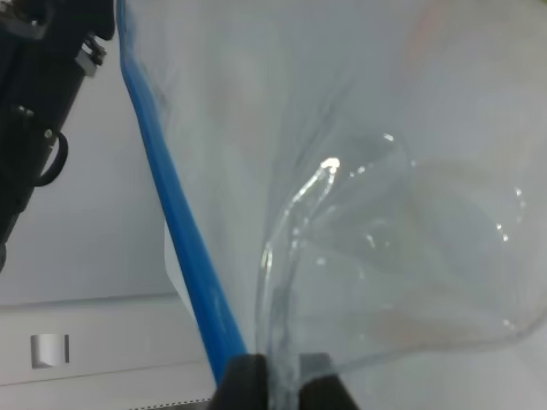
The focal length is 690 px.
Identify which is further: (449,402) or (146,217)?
(146,217)

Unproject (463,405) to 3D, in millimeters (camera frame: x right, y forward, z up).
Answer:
(83, 305, -88)

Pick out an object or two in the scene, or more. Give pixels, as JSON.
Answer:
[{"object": "blue strip", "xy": [176, 206]}]

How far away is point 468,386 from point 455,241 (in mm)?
63

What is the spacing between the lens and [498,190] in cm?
28.2

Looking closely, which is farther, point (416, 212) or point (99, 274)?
point (99, 274)

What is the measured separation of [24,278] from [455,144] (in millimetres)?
751

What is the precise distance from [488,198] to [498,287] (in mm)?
36

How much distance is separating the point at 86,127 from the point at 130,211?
134mm

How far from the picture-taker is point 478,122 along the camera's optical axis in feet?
0.950

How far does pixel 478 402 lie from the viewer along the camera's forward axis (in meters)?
0.295

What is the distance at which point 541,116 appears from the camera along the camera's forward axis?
26.4 cm

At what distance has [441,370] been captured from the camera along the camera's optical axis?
320 mm

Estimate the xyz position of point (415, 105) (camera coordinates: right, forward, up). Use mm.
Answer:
(65, 322, 45)

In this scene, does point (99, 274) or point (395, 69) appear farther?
point (99, 274)

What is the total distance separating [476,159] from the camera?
0.957 ft

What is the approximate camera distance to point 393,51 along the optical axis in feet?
1.098

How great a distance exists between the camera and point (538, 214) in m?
0.268
